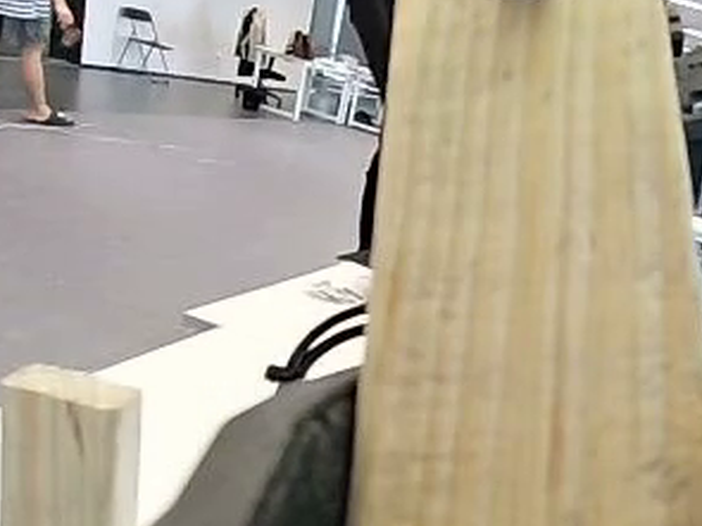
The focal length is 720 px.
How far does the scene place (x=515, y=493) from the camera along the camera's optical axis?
71 mm

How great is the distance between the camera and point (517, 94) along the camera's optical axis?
97 mm

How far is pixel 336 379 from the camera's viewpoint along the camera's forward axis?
0.082 metres

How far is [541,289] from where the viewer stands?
0.083 meters

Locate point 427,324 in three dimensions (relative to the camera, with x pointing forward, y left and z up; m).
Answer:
(0.083, -0.009, -0.007)

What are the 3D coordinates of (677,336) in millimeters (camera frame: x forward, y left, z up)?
(74, -36, -8)

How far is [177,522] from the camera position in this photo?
0.211 feet

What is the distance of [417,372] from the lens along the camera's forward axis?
0.081m

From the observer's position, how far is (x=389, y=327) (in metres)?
0.084

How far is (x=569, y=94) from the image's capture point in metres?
0.095

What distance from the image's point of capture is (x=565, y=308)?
0.080 meters

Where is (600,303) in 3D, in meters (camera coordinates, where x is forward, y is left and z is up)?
(0.080, -0.029, -0.004)
